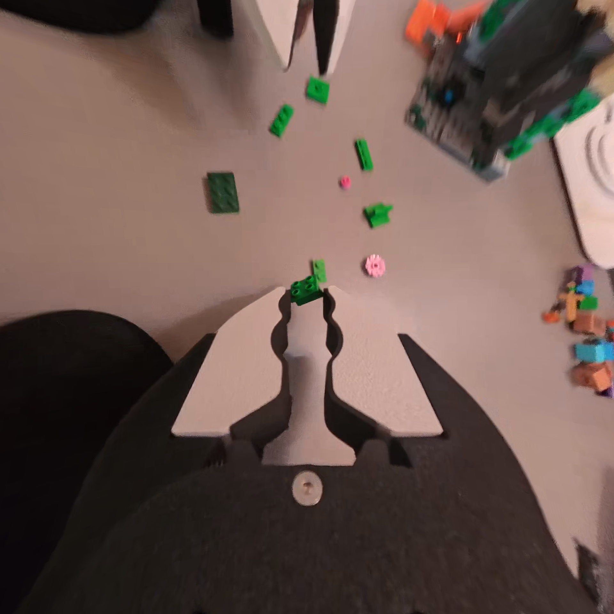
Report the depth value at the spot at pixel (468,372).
0.199 m.

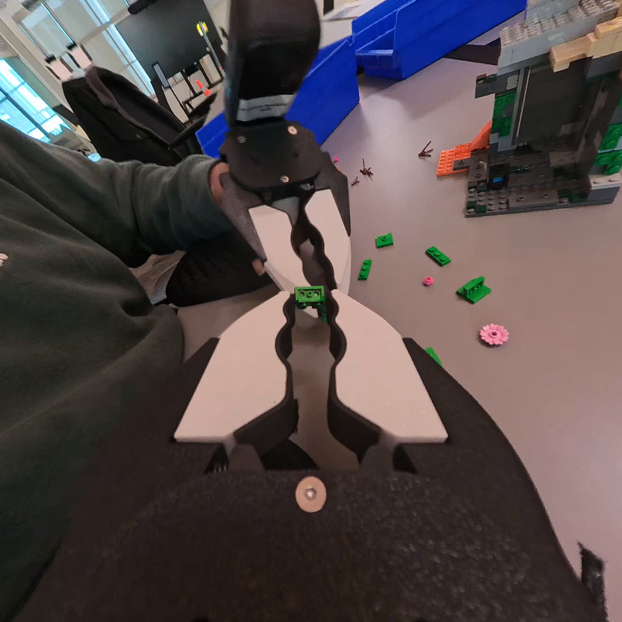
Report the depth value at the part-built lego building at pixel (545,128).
0.250 m.

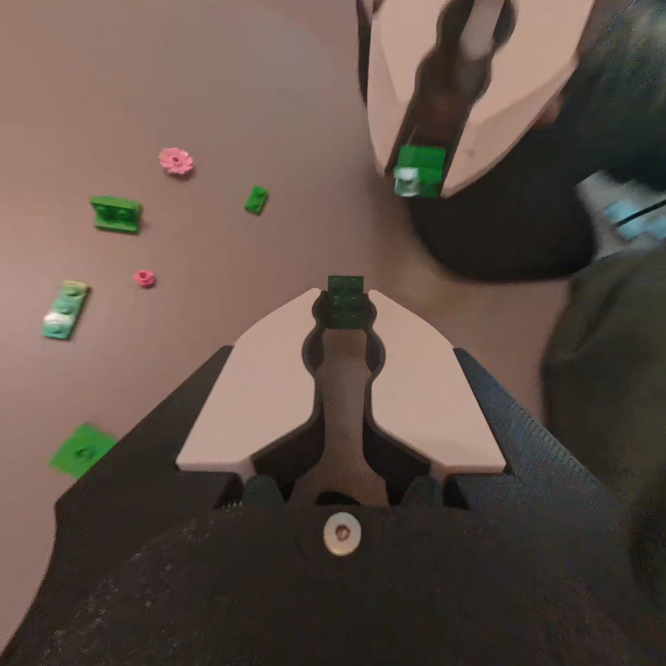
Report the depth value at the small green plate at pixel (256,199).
0.170 m.

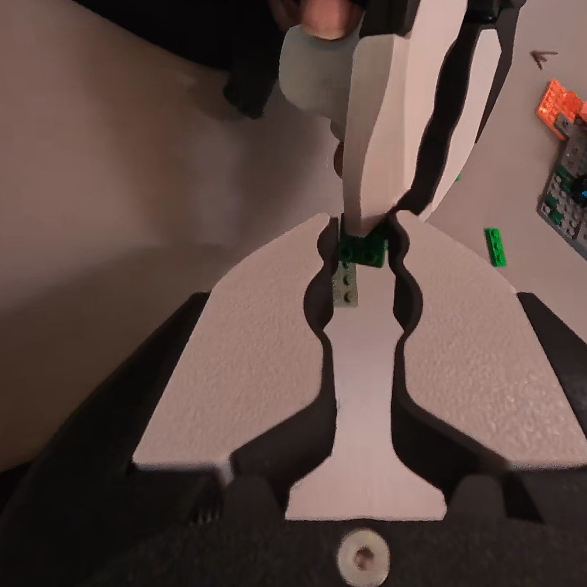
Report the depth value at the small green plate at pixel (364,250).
0.140 m.

